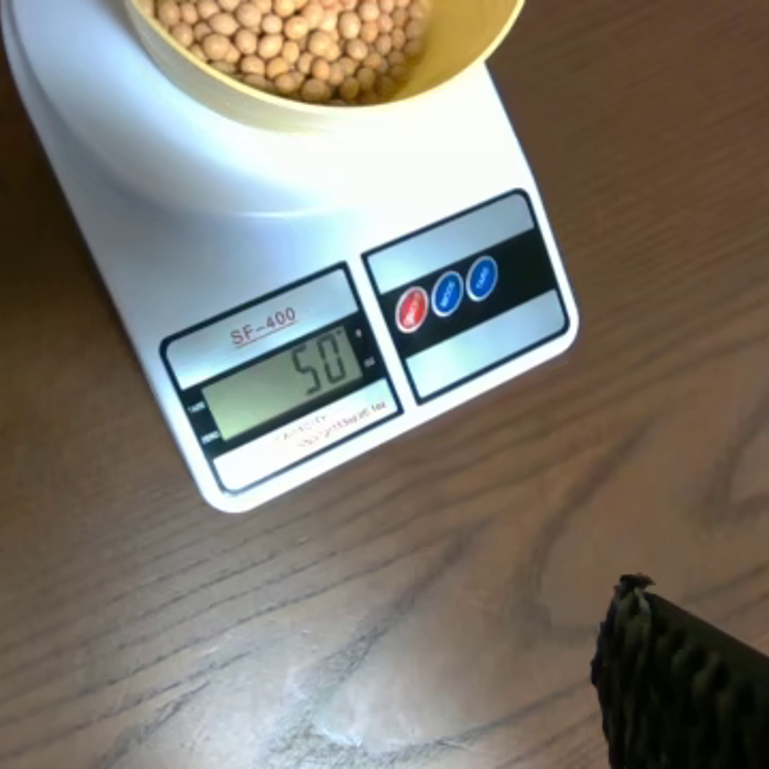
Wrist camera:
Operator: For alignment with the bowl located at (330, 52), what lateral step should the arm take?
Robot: right 1.3 centimeters
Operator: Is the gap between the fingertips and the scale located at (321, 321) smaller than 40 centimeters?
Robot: yes
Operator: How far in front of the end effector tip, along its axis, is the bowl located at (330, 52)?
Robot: approximately 14.7 centimeters
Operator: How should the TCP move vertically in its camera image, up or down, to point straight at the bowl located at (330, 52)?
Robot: up
